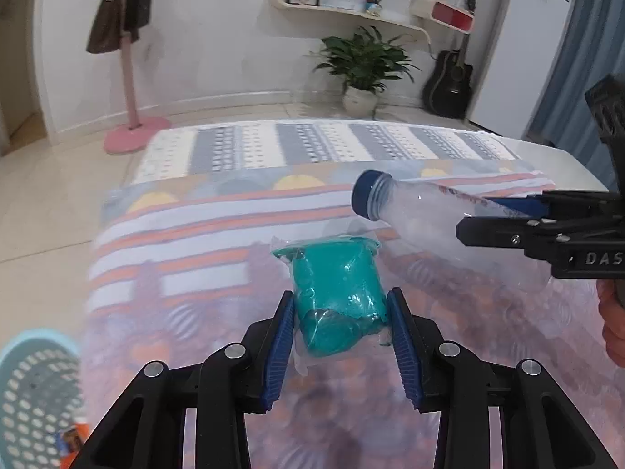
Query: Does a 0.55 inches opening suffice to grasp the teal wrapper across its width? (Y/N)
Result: N
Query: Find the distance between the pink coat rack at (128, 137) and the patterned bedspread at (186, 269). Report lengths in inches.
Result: 50.1 inches
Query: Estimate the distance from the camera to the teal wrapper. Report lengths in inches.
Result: 4.0 inches
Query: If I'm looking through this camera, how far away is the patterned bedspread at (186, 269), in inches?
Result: 7.5 inches
